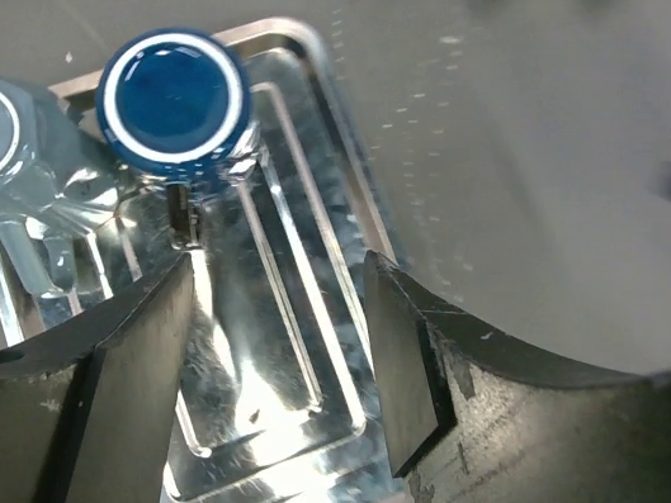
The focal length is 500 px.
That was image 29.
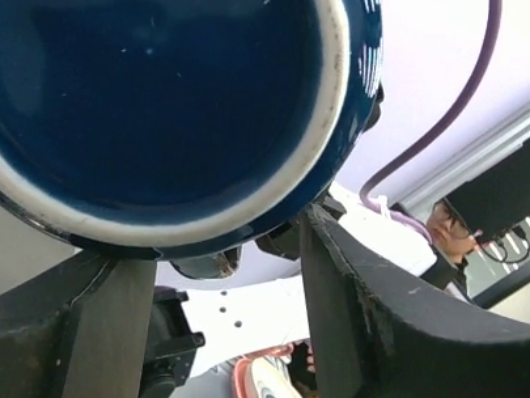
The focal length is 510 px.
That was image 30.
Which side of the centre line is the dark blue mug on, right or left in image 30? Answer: Left
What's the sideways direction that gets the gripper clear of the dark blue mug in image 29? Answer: Right
